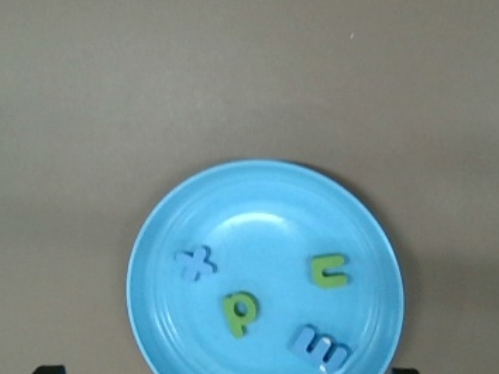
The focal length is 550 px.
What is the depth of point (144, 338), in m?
0.407
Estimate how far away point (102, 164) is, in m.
0.421
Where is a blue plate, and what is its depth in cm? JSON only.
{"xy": [265, 299], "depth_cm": 40.8}
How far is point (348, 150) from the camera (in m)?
0.391
